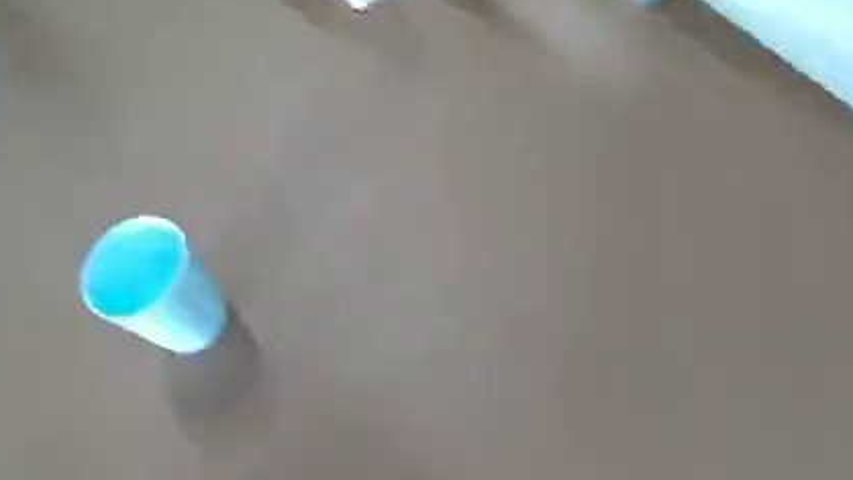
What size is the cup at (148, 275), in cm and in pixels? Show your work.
True span ≈ 10.1 cm
Endpoints: (92, 247), (227, 315)
Span in the image = √((227 - 92)² + (315 - 247)²) = 151 px
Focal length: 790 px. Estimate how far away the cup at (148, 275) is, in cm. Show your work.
Distance = focal length · true span / span in the image = 790 · 10.1 / 151 = 52.8 cm
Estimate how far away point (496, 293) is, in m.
0.535
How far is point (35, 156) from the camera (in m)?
0.707
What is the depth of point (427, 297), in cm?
54.7
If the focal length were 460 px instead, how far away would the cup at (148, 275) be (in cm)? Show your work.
Distance = focal length · true span / span in the image = 460 · 10.1 / 151 = 30.8 cm
